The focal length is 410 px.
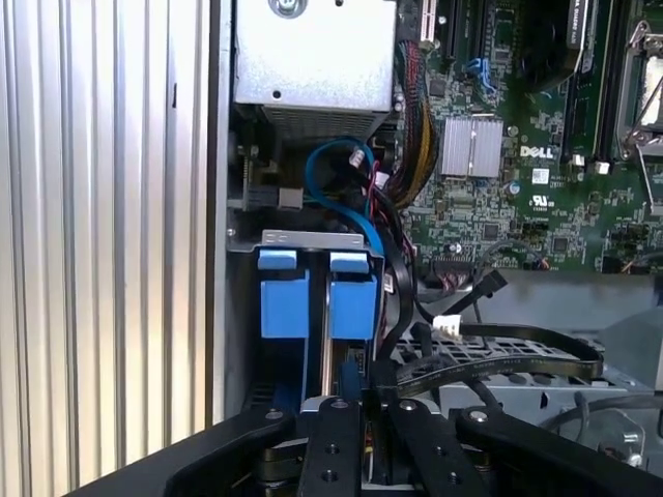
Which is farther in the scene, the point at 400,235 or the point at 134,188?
the point at 134,188

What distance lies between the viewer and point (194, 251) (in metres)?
0.333

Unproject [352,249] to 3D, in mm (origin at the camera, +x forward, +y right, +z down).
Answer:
(180, 9, -2)

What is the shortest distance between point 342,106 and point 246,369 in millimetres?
165

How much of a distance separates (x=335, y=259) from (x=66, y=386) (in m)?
0.297

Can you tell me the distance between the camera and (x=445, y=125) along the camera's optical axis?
299 millimetres

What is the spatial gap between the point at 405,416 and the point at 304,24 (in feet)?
0.476

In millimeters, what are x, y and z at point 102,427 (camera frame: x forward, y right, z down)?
(344, -196, 148)

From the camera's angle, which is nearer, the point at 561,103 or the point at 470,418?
the point at 470,418

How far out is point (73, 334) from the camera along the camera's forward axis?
1.095ft

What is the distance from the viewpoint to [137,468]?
8.3 cm

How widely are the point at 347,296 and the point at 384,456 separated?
3.13 inches

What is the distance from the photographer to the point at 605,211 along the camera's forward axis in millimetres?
322

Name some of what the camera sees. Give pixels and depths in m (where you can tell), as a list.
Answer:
- thin blue wire [330, 204]
- disk [286, 302]: 0.181 m
- perforated cage [538, 388]: 0.254 m
- ribbed table [104, 259]: 0.328 m

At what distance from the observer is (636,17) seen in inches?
11.82

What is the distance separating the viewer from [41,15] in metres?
0.307

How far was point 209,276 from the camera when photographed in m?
0.166

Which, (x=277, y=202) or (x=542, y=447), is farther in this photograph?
(x=277, y=202)
